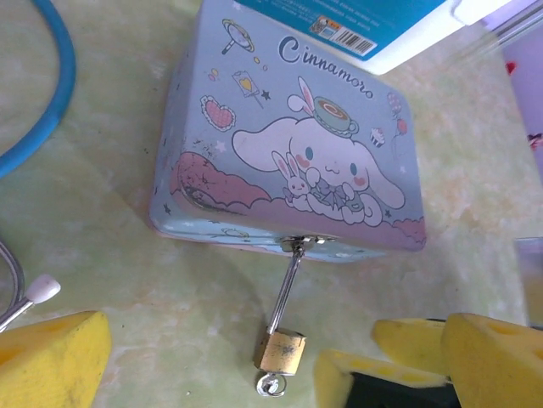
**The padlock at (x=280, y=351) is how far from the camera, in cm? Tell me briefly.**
In camera coordinates, the padlock at (x=280, y=351) has a depth of 21.2cm.

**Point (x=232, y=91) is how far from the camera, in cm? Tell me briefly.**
In camera coordinates, point (x=232, y=91) has a depth of 17.4cm.

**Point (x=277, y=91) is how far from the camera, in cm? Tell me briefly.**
In camera coordinates, point (x=277, y=91) has a depth of 19.1cm.

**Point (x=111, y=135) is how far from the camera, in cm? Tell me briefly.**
In camera coordinates, point (x=111, y=135) has a depth of 20.8cm.

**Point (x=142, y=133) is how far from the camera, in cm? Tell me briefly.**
In camera coordinates, point (x=142, y=133) has a depth of 22.0cm.

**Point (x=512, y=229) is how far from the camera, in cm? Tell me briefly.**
In camera coordinates, point (x=512, y=229) has a depth of 47.4cm.

